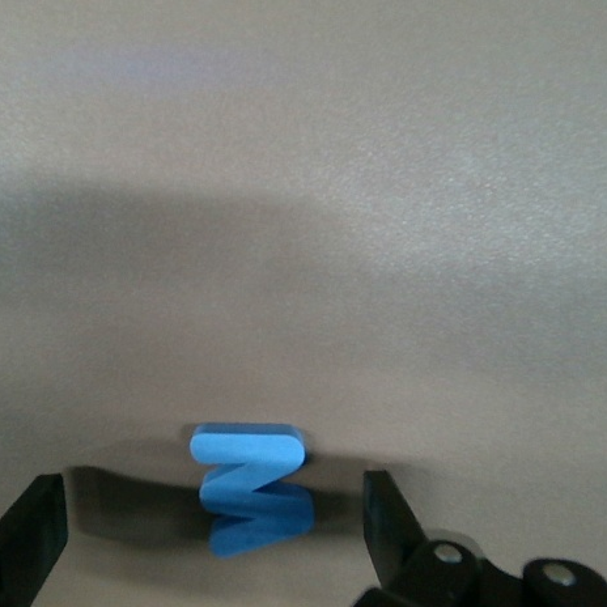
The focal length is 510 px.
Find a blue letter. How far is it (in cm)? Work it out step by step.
Location: (264, 512)
Endpoints: (243, 425), (266, 544)
Span in pixels = sqrt((266 - 243)^2 + (544 - 425)^2) = 121 px
Physical span: about 3.5 cm
Depth = focal length * physical span / span in pixels = 510 * 3.5 / 121 = 14.8 cm
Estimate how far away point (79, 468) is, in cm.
15.0
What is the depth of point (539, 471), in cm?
14.8
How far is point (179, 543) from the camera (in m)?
0.153
